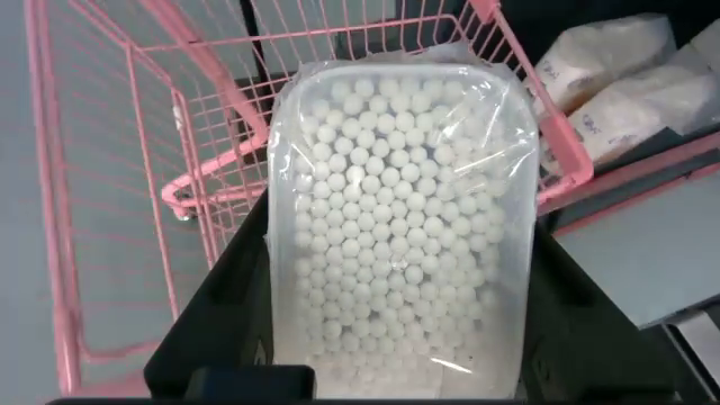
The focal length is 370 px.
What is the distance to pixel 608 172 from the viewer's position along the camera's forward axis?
59.6 cm

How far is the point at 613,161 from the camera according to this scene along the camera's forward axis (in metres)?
0.59

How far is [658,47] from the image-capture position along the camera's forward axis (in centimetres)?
48.1

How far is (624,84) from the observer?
0.45 meters

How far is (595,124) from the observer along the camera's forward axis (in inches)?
18.53

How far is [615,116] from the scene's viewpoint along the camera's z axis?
0.45m

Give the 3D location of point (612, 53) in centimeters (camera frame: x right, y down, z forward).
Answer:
(33.3, -20.2, 46.7)

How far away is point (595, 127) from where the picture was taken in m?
0.47

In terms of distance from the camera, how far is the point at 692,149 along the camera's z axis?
0.62 metres

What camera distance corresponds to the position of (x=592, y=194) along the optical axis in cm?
58.7

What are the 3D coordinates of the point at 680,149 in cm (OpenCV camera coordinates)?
(54.9, -10.3, 61.0)
